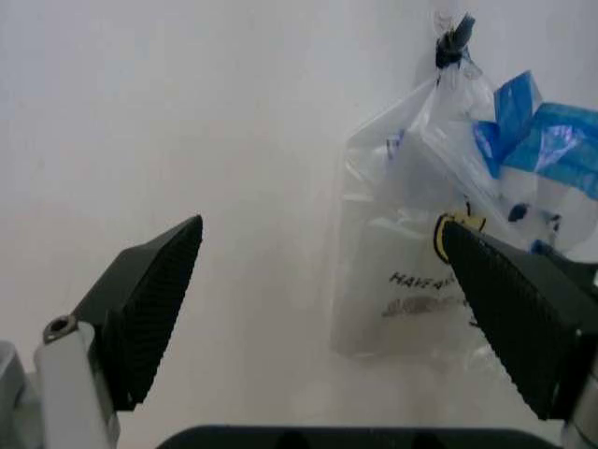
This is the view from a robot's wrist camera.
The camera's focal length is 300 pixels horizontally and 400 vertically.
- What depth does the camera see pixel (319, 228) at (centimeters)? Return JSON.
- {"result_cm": 50.3}
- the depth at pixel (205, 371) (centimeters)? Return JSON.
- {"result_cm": 53.3}
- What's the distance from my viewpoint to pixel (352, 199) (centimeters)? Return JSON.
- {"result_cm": 48.0}
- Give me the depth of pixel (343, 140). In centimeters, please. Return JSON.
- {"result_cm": 48.1}
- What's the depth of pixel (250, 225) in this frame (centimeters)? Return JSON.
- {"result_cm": 49.4}
